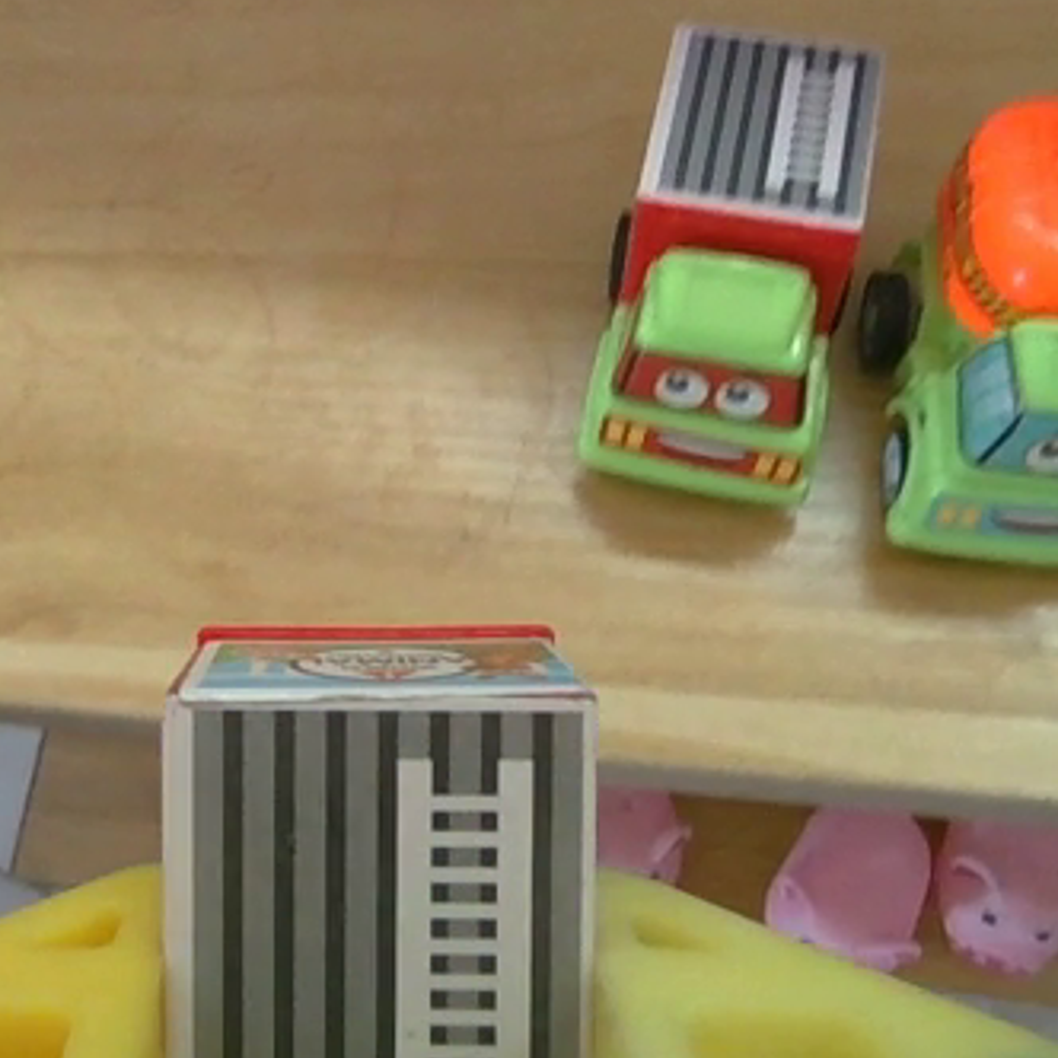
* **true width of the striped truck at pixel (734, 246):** 2.7 centimeters
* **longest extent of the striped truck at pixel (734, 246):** 5.7 centimeters
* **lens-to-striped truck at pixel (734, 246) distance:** 14.7 centimeters
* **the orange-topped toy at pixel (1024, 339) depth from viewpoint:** 13.8 centimeters
